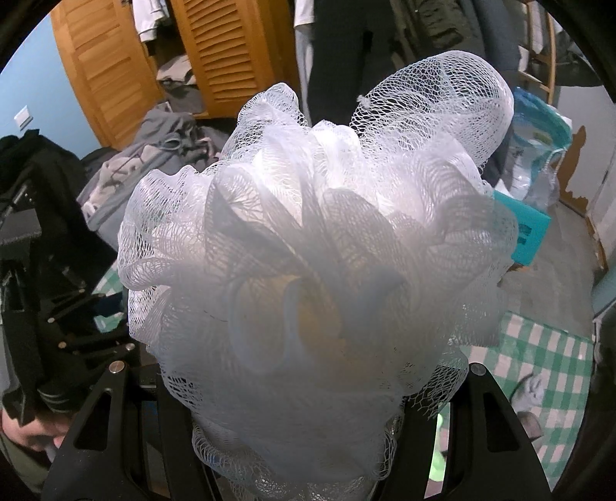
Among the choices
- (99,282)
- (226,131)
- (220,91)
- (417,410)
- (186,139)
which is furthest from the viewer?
(226,131)

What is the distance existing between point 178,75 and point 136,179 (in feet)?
1.980

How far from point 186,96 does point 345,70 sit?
2.714ft

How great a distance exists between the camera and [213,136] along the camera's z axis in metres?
0.926

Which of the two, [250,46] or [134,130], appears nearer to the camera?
[250,46]

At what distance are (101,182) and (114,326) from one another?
16.91 inches

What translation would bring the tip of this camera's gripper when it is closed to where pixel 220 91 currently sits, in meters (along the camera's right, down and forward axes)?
(-0.281, -0.601, 0.551)

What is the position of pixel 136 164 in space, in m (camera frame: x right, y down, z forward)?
(-0.440, -0.230, 0.509)

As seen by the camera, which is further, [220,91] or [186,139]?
[186,139]

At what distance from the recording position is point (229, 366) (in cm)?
5.6

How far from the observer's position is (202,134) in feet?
2.992

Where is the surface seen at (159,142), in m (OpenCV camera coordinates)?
(-0.398, -0.306, 0.548)

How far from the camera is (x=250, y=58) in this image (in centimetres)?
51.7

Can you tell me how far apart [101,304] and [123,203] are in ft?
1.588

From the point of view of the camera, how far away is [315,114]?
51.0 cm

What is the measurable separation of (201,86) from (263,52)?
1.178 ft

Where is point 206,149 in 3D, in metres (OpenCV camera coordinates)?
(-0.403, -0.435, 0.922)

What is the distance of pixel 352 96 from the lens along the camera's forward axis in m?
0.442

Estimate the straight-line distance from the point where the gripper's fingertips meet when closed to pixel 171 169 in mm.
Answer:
644

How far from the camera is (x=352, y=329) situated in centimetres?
5.9

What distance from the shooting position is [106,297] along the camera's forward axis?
0.158 meters

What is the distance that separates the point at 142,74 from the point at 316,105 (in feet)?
3.200

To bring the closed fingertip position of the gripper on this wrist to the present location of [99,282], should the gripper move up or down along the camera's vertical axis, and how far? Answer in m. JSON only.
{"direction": "down", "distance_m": 0.049}

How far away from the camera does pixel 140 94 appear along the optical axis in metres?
0.780

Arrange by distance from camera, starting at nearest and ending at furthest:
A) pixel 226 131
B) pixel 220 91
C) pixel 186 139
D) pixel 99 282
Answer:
pixel 99 282, pixel 220 91, pixel 186 139, pixel 226 131

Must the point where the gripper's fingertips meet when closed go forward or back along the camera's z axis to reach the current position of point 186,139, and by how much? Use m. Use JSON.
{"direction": "forward", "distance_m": 0.678}
